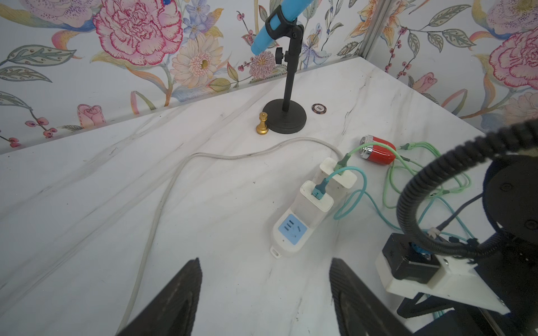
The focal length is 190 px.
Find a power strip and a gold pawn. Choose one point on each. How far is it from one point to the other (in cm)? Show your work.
Power strip: at (291, 232), depth ≈ 28.5 cm
Gold pawn: at (262, 124), depth ≈ 43.1 cm
Offset in the image plane ≈ 18.7 cm
Depth offset = 43.1 - 28.5 = 14.6 cm
Total distance = sqrt(offset in the image plane^2 + depth offset^2) = sqrt(18.7^2 + 14.6^2) = 23.7 cm
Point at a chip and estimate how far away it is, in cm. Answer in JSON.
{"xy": [319, 108], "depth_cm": 51.4}
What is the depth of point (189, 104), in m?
0.479
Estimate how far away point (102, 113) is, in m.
0.431
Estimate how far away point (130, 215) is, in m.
0.310
